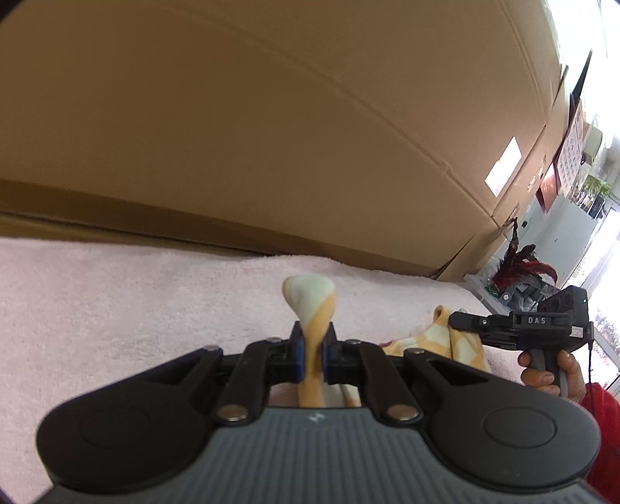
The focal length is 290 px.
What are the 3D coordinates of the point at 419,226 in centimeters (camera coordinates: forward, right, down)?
(37.1, 13.5, -4.4)

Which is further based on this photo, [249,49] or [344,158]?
[344,158]

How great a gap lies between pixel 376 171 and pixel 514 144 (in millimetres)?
274

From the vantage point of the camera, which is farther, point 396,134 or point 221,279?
point 396,134

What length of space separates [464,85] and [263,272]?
0.272m

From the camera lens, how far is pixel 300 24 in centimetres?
14.7

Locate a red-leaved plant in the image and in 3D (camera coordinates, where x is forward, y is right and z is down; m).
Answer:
(519, 268), at (0.570, 0.478, 0.021)

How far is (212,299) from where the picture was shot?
6.92 inches

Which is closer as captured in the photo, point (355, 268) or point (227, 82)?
point (227, 82)

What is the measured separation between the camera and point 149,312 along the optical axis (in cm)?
14.2

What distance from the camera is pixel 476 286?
2.029 feet

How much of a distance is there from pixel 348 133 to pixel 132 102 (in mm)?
169

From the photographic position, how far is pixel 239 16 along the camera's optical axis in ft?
0.421

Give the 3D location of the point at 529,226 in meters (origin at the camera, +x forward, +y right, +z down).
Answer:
(0.821, 0.741, -0.116)

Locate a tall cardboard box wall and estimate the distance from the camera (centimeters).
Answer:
[271, 136], 20.0 centimeters

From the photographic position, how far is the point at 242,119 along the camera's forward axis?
181 mm

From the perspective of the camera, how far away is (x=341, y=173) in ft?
0.832

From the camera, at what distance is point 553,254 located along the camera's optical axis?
933 millimetres

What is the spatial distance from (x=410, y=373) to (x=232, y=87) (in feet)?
0.621

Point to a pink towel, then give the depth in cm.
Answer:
[116,302], 13.3 cm
